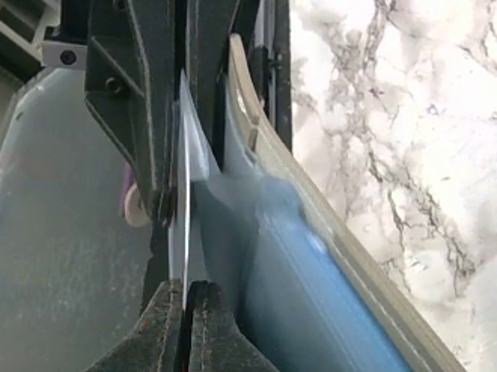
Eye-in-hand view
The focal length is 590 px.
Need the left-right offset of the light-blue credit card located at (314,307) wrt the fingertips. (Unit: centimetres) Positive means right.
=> 2.3
